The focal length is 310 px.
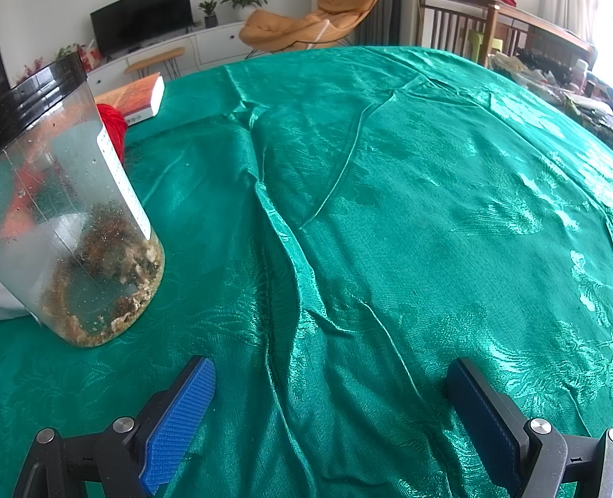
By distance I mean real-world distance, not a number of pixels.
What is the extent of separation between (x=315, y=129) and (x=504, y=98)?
0.265 meters

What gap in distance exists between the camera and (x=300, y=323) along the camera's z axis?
115 mm

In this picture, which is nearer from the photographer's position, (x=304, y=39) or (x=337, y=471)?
(x=337, y=471)

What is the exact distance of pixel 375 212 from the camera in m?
0.161

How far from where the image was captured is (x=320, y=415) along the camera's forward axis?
3.74 inches

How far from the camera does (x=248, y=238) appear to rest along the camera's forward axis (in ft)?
0.502

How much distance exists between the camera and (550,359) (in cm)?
9.6

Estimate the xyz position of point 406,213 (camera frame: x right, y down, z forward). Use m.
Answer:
(0.053, -0.020, 0.160)

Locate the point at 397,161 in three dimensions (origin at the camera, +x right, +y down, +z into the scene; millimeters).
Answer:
(60, -59, 195)

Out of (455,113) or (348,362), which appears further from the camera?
(455,113)

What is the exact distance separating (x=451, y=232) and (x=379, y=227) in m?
0.039

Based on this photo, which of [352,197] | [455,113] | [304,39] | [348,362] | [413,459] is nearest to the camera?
[413,459]

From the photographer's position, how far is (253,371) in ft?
0.352

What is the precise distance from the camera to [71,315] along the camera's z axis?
0.349 feet

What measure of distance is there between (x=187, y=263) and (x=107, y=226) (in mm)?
49

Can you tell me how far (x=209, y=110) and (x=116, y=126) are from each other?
0.098m

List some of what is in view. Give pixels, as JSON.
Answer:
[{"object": "clear plastic jar", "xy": [55, 213]}]

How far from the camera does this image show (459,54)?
1.551 m
